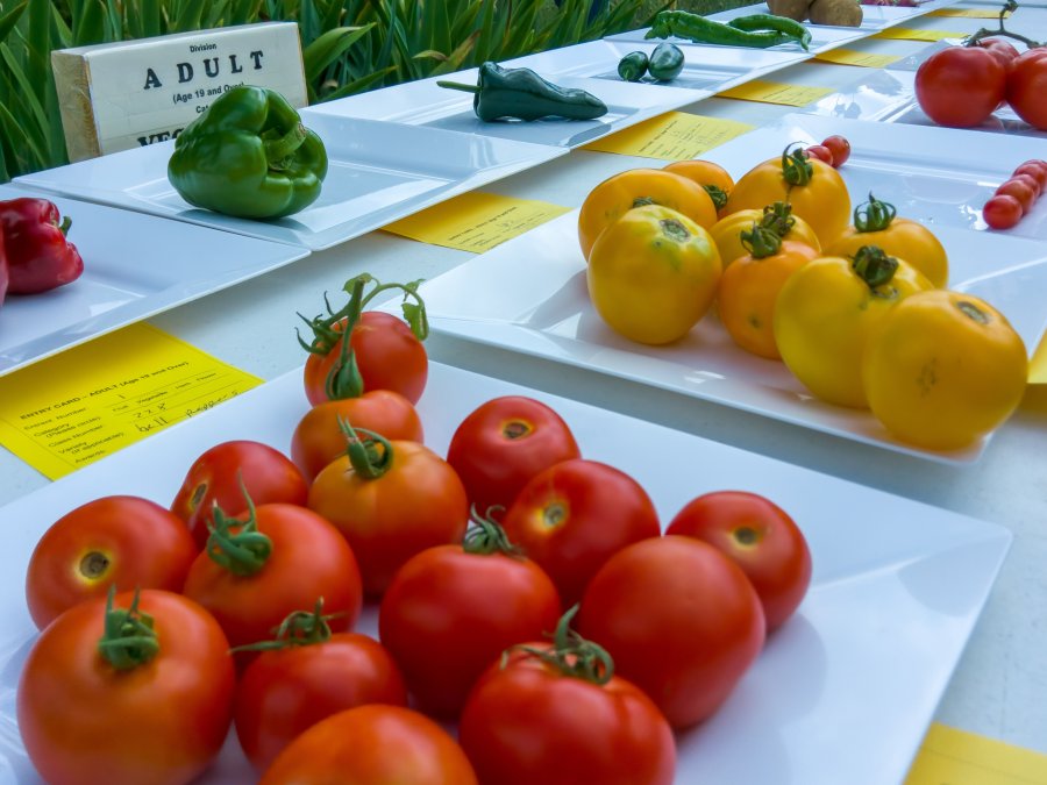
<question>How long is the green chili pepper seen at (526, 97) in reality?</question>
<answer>Approximately 129 mm.</answer>
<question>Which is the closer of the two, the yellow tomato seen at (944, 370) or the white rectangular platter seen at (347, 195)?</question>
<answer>The yellow tomato, I think.</answer>
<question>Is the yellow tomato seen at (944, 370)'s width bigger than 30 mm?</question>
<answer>Yes.</answer>
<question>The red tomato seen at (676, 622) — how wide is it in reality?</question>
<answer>It's about 66 mm across.</answer>
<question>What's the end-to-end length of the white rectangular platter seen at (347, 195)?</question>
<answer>close to 348 mm</answer>
